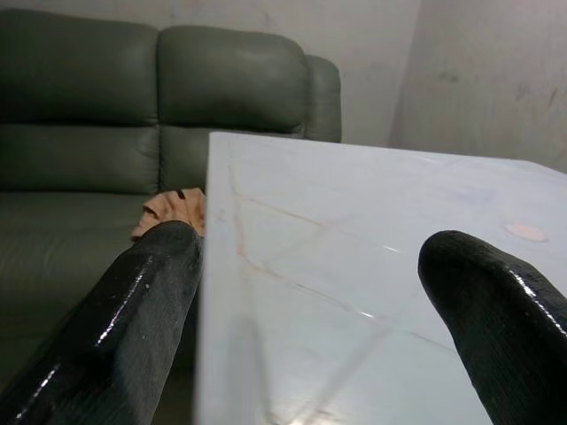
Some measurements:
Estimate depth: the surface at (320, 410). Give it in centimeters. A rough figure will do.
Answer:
I'd say 19 centimeters.
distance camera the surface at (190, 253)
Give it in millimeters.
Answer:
It's roughly 89 millimeters from the lens.
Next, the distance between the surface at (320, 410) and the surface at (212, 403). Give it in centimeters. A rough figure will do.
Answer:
Roughly 6 centimeters in a straight line.
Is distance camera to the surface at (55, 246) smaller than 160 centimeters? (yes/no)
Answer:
Yes
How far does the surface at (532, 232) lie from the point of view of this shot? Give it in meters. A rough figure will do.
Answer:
That's 0.47 meters.
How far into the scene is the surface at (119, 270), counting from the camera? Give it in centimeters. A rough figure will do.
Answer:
7 centimeters, roughly.
